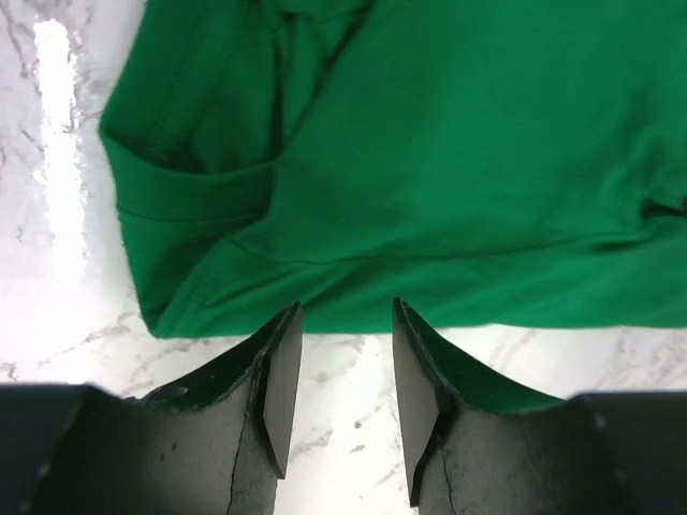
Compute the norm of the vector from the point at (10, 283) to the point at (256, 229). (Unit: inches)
about 3.4 in
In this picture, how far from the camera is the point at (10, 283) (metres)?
about 0.144 m
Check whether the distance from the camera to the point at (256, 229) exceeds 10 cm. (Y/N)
Y
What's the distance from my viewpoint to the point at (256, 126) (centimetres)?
about 14.5 cm
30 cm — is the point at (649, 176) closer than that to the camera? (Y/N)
Y
